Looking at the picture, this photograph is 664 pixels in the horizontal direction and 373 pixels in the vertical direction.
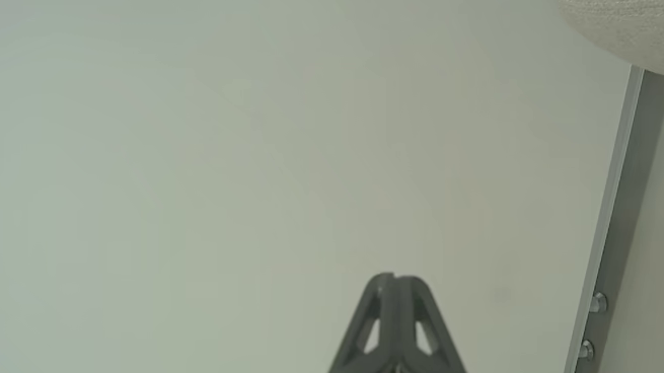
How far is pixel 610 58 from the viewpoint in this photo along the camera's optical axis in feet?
2.26

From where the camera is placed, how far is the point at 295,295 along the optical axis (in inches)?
31.18

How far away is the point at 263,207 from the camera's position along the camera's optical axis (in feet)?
2.45

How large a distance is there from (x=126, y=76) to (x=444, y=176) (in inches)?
17.24

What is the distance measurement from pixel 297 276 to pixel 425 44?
377 millimetres

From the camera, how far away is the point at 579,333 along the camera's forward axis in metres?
0.83

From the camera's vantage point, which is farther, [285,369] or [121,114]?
[285,369]

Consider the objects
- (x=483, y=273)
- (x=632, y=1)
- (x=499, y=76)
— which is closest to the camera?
(x=632, y=1)

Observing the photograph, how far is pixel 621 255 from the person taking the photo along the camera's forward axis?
2.747ft

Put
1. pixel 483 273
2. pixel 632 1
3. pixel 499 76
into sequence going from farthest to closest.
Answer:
pixel 483 273, pixel 499 76, pixel 632 1

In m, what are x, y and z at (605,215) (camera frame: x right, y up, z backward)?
(0.431, -0.040, -0.763)

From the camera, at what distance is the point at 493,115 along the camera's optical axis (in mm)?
712

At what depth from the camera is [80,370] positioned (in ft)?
2.70

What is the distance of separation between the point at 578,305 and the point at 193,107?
68.2cm

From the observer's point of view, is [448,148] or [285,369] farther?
[285,369]

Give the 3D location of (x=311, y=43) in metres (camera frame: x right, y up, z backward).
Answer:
(-0.023, 0.177, -0.683)

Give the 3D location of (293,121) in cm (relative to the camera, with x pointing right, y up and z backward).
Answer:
(-5.0, 8.6, -71.1)

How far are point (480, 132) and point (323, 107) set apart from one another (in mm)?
219

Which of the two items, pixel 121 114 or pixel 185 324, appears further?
pixel 185 324

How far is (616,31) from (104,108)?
60.2 cm

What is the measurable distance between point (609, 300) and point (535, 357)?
0.584 ft

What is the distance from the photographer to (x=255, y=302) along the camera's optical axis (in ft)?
2.61

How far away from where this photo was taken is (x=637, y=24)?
0.29m
